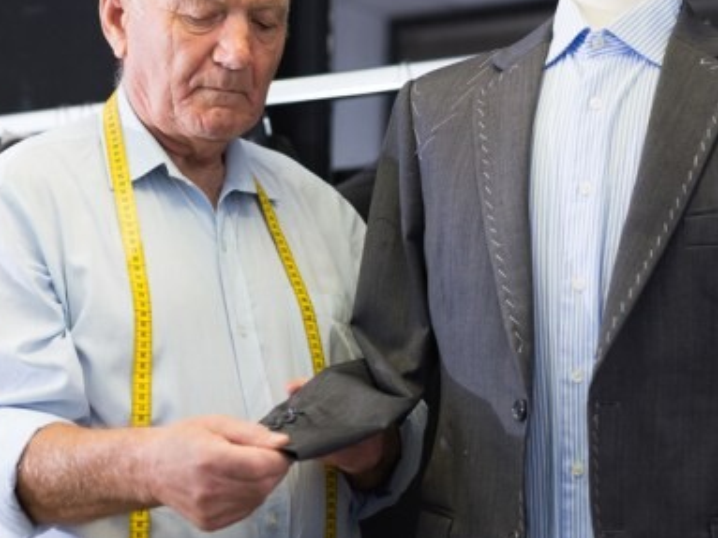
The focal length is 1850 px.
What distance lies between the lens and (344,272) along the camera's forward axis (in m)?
2.50

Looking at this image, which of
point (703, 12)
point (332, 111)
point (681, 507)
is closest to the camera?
point (681, 507)

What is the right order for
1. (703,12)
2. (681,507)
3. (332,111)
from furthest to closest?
(703,12) > (332,111) > (681,507)

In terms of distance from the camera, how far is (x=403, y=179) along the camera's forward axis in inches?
91.8

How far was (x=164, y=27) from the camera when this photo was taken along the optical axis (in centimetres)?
231

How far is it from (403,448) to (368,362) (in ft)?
0.52

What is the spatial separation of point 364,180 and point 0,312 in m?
0.92

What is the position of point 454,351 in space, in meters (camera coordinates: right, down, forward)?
(0.11, 0.10, 2.22)

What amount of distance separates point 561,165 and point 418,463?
458 millimetres

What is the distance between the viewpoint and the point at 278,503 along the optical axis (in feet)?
7.43

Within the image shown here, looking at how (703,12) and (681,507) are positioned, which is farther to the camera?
(703,12)

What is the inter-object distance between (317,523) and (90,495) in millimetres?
336

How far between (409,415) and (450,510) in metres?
0.15

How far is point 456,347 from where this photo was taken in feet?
7.28

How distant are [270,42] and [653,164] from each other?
55cm

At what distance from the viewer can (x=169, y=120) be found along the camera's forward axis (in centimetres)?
234

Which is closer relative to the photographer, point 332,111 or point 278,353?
point 278,353

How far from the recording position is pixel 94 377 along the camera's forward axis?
2218 mm

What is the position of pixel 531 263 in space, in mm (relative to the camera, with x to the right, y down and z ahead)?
(199, -7, 2143)

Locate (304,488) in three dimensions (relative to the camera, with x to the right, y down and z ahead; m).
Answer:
(-0.07, 0.27, 2.29)

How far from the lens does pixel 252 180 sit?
2.45 meters

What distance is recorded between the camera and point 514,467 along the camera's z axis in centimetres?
212

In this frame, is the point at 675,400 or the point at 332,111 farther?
the point at 332,111
